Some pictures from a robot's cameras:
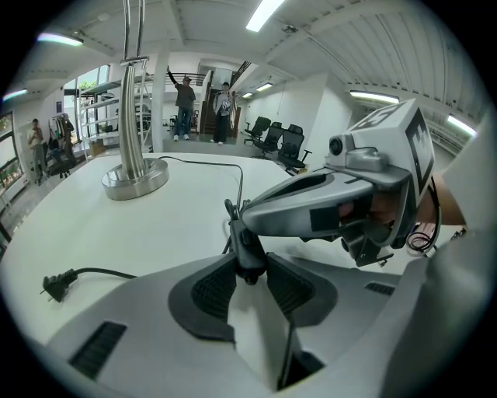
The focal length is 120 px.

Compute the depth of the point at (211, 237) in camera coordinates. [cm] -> Approx. 15.1 centimeters
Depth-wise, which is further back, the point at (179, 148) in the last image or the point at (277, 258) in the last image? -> The point at (179, 148) in the last image
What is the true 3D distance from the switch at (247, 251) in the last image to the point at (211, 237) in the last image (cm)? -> Approx. 7.2 centimeters
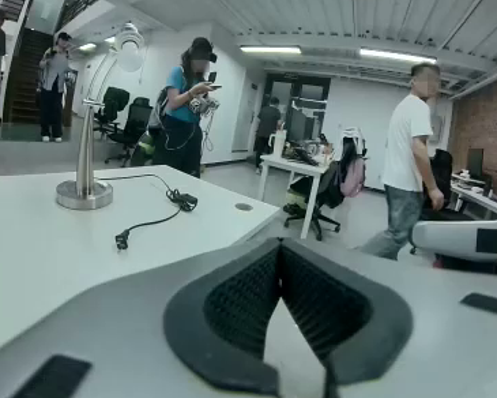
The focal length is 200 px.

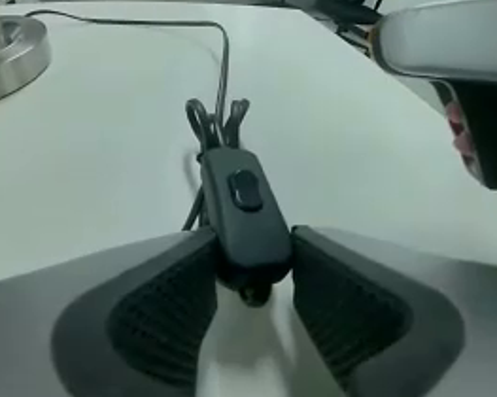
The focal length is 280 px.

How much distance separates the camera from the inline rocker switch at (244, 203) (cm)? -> Approx. 11.0 centimeters
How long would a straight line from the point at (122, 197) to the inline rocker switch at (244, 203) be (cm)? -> Approx. 8.1 centimeters
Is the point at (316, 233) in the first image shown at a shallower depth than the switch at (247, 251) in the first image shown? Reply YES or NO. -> YES
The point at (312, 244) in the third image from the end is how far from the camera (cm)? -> Approx. 17.4 centimeters
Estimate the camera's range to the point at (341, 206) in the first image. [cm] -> Approx. 6.7 centimeters
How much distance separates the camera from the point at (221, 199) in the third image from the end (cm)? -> Approx. 22.2 centimeters
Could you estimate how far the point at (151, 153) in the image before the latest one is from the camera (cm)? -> Approx. 162.6 centimeters
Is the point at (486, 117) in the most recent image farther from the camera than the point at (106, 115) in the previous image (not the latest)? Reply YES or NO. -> NO
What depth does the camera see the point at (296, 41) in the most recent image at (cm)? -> Approx. 34.0 centimeters
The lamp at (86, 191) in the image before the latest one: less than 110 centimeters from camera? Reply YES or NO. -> YES
